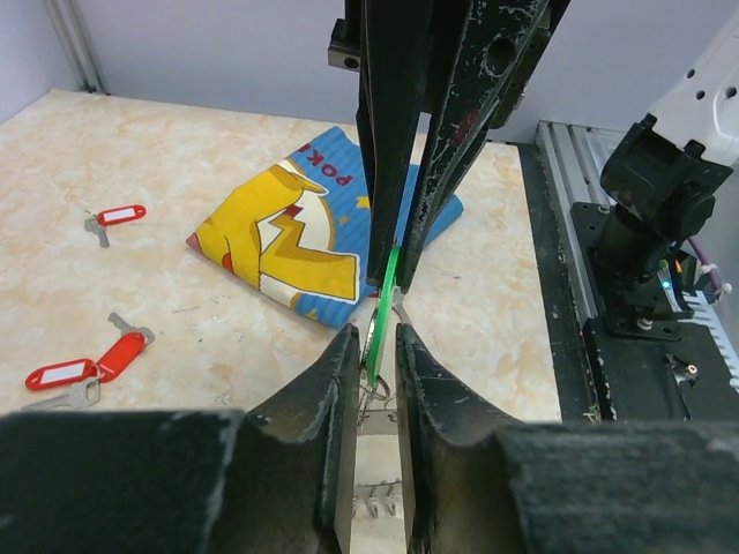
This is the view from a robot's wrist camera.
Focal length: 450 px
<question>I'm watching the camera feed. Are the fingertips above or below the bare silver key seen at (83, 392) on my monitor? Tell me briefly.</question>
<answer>In the image, the fingertips are above the bare silver key seen at (83, 392).</answer>
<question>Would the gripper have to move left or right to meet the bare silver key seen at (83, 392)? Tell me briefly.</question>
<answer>The bare silver key seen at (83, 392)? left.</answer>
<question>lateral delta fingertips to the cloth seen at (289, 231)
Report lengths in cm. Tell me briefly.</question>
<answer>For the cloth: 9.0 centimeters left.</answer>
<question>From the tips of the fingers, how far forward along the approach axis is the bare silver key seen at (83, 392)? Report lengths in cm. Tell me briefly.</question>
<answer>About 6.9 centimeters along the axis.</answer>
